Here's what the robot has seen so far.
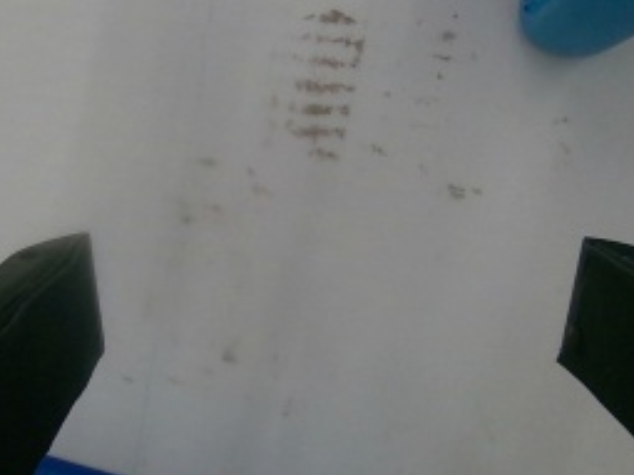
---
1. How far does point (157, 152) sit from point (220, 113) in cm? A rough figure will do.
4 centimeters
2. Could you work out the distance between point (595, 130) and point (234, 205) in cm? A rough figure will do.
18 centimeters
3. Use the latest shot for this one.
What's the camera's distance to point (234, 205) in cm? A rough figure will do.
28 centimeters
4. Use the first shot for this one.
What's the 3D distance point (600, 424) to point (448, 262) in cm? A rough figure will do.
11 centimeters
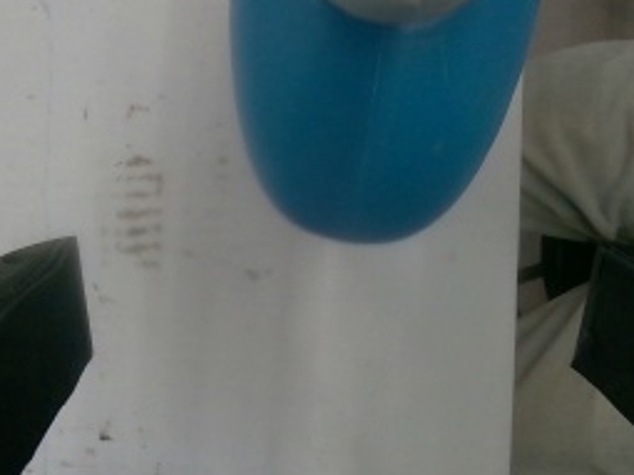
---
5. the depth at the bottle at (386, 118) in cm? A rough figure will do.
9 centimeters
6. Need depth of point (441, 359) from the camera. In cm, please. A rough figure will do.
34 centimeters
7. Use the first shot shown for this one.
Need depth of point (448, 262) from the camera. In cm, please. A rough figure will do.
28 centimeters
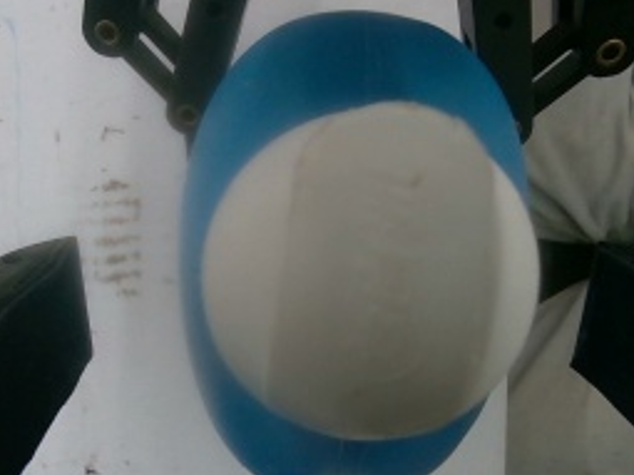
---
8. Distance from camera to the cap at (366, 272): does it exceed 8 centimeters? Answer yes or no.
no
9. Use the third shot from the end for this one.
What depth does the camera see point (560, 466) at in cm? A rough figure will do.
28 centimeters
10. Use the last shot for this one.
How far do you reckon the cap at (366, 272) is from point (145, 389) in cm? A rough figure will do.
31 centimeters
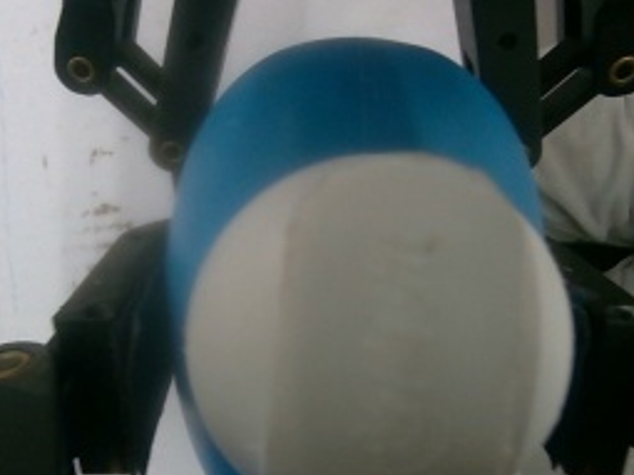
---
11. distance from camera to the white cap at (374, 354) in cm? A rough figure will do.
5 centimeters
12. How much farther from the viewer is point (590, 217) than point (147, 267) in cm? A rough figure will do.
37 centimeters
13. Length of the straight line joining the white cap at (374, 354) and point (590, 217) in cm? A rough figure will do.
48 centimeters
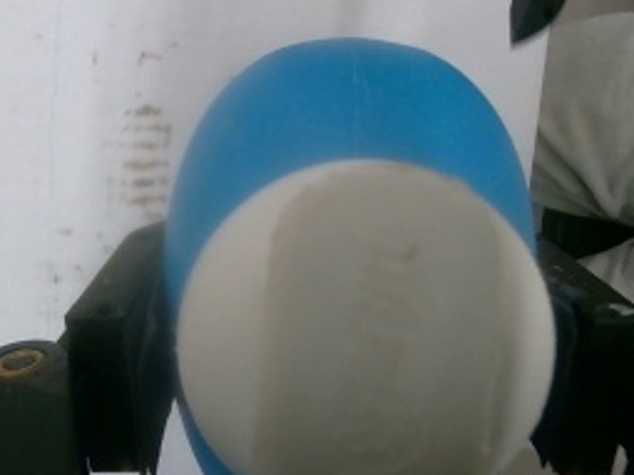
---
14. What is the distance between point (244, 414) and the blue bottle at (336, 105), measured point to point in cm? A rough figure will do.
4 centimeters
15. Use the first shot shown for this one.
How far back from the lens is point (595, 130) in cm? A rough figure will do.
27 centimeters
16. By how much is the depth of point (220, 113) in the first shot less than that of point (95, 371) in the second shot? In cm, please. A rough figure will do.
7 centimeters
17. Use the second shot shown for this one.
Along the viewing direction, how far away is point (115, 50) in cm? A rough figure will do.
34 centimeters
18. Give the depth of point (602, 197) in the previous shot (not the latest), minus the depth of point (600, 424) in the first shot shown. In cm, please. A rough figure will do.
18 centimeters
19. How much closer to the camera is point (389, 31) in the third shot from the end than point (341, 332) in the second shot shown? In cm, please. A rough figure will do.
26 centimeters
